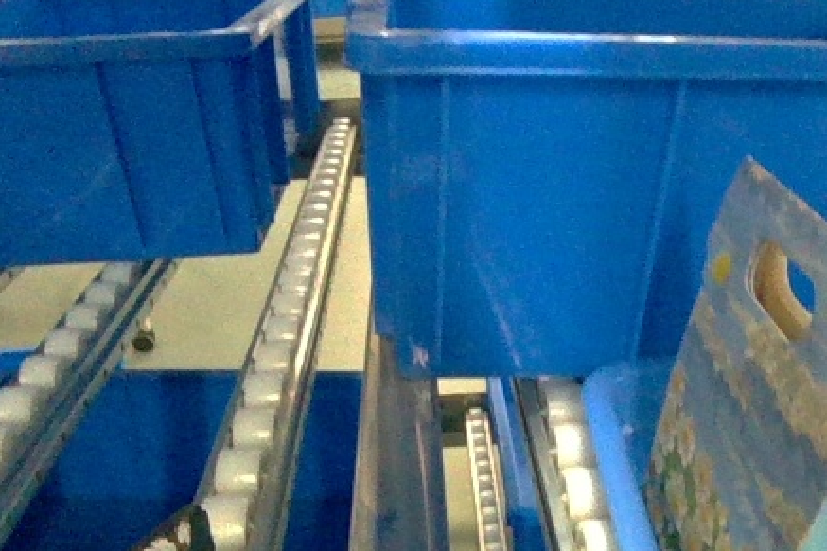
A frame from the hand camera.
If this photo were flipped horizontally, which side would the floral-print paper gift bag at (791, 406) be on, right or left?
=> left
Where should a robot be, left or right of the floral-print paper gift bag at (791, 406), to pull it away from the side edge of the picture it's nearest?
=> left
